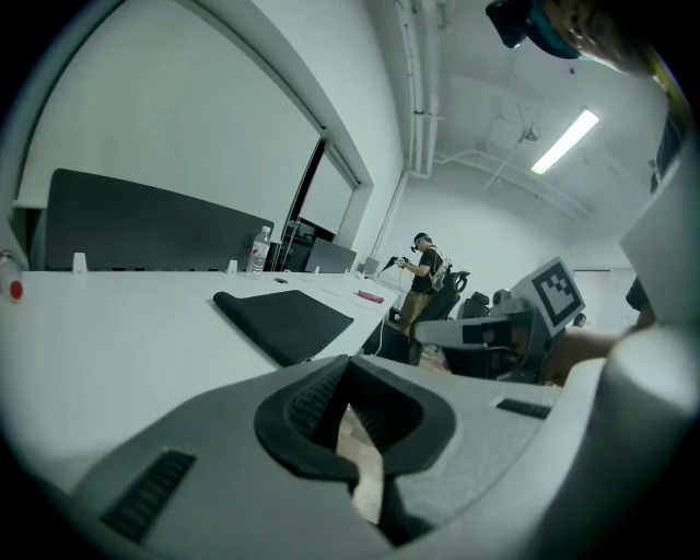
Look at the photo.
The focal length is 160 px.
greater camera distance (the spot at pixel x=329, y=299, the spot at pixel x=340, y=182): the spot at pixel x=340, y=182
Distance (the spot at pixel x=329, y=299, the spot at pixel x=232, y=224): 52 centimeters
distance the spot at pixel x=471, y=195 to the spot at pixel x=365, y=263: 250 centimeters
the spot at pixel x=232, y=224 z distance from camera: 53 centimeters
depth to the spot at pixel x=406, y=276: 287 centimeters
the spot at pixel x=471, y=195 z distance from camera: 254 centimeters
